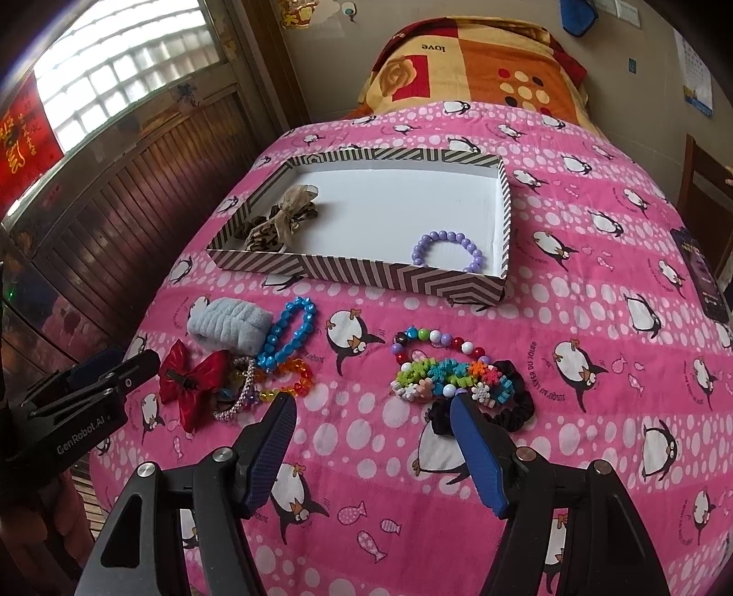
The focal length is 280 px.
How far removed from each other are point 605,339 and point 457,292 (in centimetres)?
14.5

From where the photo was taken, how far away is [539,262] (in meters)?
0.238

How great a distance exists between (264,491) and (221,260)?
0.302 metres

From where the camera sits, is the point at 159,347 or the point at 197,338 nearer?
the point at 197,338

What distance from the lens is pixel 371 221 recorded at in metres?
0.308

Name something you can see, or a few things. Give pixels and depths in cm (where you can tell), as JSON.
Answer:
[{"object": "striped tray", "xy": [357, 271], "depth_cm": 23.9}, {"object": "colourful bead bracelets", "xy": [440, 366]}]

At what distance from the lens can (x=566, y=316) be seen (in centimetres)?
20.2

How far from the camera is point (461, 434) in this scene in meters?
0.101

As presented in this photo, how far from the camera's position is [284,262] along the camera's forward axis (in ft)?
0.862

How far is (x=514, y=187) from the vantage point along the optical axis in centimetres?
30.8

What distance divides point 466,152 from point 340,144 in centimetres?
25.1

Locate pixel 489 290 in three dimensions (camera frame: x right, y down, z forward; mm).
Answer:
(94, -27, 205)

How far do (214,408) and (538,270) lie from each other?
0.327m

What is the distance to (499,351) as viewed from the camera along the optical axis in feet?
0.657

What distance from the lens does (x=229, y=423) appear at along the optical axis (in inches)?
8.20

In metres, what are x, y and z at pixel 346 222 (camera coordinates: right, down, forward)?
(-0.027, -0.120, 0.316)

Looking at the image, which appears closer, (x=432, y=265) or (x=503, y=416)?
(x=503, y=416)

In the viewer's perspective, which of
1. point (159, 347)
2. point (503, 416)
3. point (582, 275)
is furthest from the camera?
point (159, 347)
